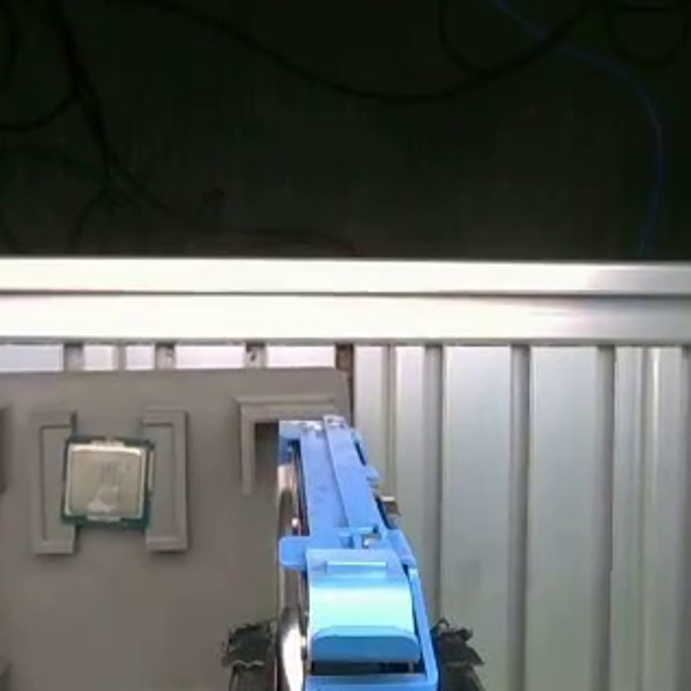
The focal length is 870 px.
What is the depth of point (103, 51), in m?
1.159
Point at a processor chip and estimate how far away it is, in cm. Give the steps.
Pixel: (107, 469)
Edges: (103, 525), (109, 438)
Apparent size = sqrt((109 - 103)**2 + (525 - 438)**2) = 87 px
Real size ~ 3.6 cm
Depth = focal length * real size / apparent size = 870 * 3.6 / 87 = 36.0 cm
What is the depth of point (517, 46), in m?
1.196
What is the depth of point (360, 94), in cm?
118.2
